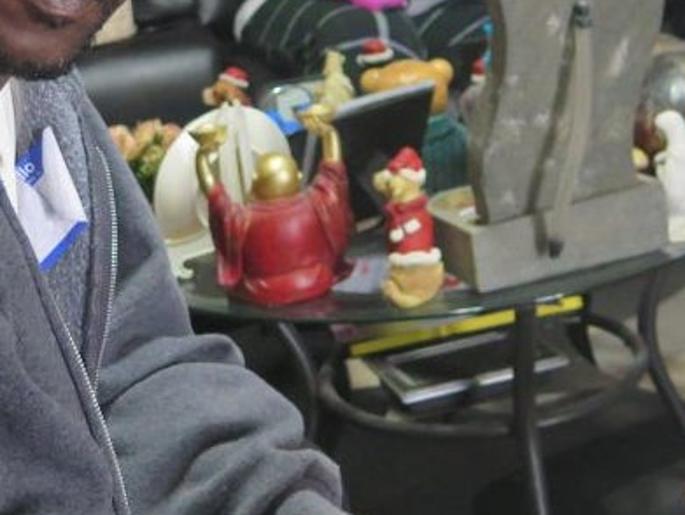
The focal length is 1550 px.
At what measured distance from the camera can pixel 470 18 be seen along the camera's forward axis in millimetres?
3229

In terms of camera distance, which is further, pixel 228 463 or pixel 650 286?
pixel 650 286

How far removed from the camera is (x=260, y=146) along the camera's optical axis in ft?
6.80

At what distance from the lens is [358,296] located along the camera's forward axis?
1.86 m

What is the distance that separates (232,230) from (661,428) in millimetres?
954

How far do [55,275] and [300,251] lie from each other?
835 millimetres

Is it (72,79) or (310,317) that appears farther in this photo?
(310,317)

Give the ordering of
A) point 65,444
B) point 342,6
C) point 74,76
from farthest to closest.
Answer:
point 342,6 → point 74,76 → point 65,444

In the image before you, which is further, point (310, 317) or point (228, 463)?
point (310, 317)

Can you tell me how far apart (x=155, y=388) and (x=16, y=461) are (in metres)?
0.35

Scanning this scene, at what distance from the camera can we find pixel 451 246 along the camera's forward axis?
73.8 inches

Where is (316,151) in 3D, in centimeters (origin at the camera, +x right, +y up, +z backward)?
(-4, 14, -206)

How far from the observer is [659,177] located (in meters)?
1.99

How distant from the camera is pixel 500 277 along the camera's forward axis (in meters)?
1.84

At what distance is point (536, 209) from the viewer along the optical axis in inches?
72.0

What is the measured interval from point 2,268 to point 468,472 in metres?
1.71

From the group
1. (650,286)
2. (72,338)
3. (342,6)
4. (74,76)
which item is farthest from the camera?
(342,6)

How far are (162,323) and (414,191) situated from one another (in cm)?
74

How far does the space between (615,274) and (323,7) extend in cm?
151

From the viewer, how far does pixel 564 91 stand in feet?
5.83

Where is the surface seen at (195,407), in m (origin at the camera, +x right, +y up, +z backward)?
(-0.10, -0.10, -1.08)

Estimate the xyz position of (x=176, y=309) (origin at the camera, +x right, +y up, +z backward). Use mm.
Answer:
(-124, -38, -1155)

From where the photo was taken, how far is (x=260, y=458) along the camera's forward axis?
1.05m
